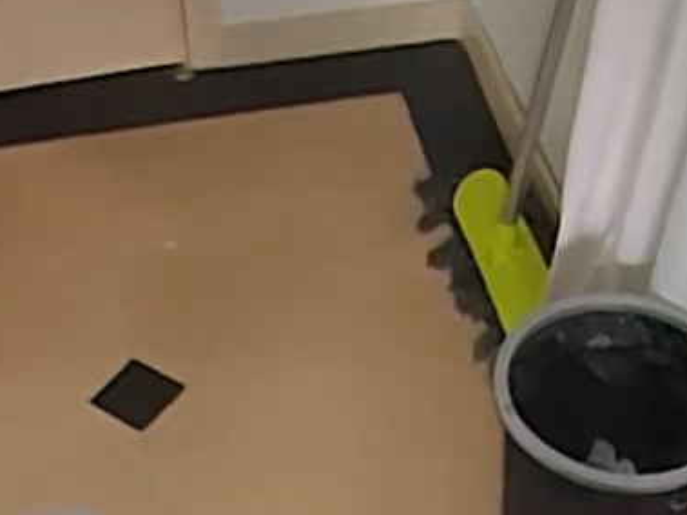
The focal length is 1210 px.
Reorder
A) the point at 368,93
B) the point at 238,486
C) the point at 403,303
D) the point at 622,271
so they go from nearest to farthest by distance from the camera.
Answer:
the point at 622,271 → the point at 238,486 → the point at 403,303 → the point at 368,93

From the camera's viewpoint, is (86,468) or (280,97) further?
(280,97)

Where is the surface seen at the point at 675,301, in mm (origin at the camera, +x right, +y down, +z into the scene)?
(367, 50, 1340)

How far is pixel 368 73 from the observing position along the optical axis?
2169mm

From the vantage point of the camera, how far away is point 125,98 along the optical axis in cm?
225.3

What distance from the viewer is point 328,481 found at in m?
1.578

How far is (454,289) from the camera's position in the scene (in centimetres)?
179.4

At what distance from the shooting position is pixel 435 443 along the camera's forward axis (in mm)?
1616

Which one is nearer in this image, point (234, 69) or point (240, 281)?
point (240, 281)

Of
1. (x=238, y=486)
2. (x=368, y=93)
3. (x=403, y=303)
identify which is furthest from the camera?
(x=368, y=93)

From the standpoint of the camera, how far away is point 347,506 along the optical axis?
1.555 m

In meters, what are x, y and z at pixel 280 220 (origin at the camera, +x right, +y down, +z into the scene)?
(-0.097, -0.056, 1.853)

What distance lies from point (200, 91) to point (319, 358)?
2.437 ft

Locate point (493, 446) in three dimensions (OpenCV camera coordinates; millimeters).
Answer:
(201, 253, 1598)

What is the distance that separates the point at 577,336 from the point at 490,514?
11.06 inches

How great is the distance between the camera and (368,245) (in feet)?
6.058

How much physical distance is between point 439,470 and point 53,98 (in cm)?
109.5

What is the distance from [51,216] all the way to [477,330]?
0.715 m

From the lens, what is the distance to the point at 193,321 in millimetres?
1768

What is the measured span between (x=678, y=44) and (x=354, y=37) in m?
0.943

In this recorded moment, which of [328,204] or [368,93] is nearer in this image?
[328,204]

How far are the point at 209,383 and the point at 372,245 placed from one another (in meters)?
0.339

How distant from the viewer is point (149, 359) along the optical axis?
173.7 cm
